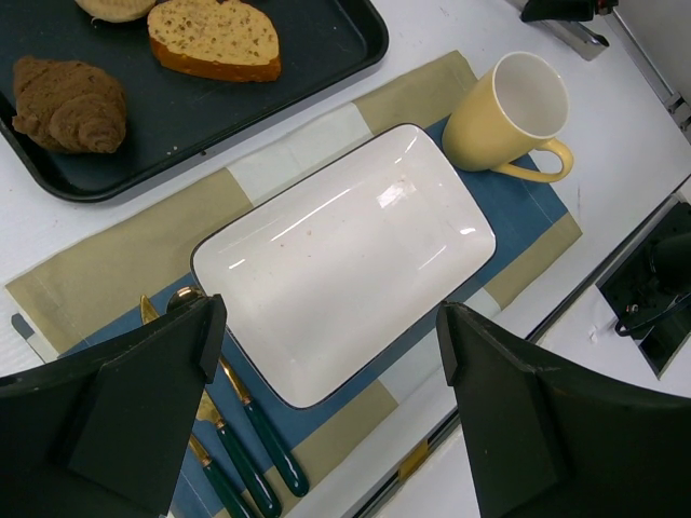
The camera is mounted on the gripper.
**What depth would a depth sensor at the camera report for the empty white plate @ (346, 259)? Reply in plain English.**
The empty white plate @ (346, 259) is at a depth of 36.9 centimetres.

**Tell me how far into the scene the striped placemat @ (108, 269) sits, measured from the camera. Reply in plain English.**
The z-distance from the camera to the striped placemat @ (108, 269) is 31.5 centimetres.

**What's the distance from my viewpoint to the dark tray @ (324, 49)? Reply in plain English.**
The z-distance from the camera to the dark tray @ (324, 49) is 41.9 centimetres.

**please estimate depth for the surface at (262, 500)
Reply in plain English.**
The distance from the camera to the surface at (262, 500) is 31.9 centimetres.

**What's the distance to the surface at (462, 147) from the camera position? Reply in plain English.**
The distance from the camera to the surface at (462, 147) is 40.3 centimetres.

